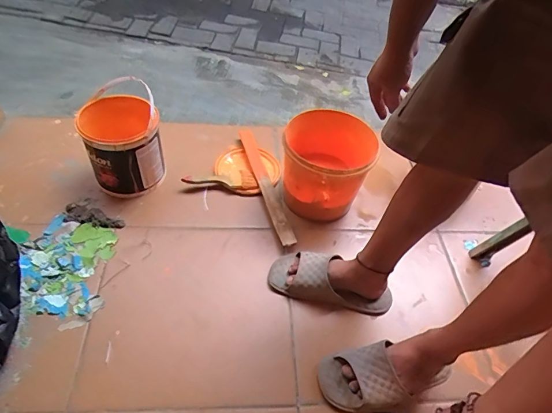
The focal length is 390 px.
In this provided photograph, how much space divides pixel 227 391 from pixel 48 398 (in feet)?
1.011

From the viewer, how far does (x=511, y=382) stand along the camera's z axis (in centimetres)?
30.4

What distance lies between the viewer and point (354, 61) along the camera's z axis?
212.7 cm

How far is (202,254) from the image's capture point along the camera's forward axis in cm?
89.9

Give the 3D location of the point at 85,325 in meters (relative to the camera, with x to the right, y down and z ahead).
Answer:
(-0.375, 0.235, 0.775)

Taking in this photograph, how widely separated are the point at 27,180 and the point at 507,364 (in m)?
1.216

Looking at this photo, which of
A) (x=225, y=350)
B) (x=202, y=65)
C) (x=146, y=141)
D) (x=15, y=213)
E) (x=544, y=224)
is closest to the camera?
(x=544, y=224)

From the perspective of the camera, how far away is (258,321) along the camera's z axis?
820 millimetres

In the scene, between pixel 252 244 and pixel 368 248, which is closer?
pixel 368 248

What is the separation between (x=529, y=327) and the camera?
0.521 m

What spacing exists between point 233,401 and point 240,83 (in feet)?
4.127

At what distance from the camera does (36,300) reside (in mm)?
801

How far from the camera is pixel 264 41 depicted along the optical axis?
7.386 ft

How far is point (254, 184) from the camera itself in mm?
1057

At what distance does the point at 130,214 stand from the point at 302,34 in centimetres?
179.8

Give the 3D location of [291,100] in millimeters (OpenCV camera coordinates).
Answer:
(61, -406, 1506)

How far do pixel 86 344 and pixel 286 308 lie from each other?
1.304 feet

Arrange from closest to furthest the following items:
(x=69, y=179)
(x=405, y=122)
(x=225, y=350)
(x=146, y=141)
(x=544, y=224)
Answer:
1. (x=544, y=224)
2. (x=405, y=122)
3. (x=225, y=350)
4. (x=146, y=141)
5. (x=69, y=179)

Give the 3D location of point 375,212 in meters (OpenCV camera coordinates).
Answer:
(0.263, 0.016, 1.038)

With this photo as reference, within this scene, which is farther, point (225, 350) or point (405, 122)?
point (225, 350)

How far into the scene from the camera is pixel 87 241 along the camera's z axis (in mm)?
896

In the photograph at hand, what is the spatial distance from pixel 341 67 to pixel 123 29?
1386 mm
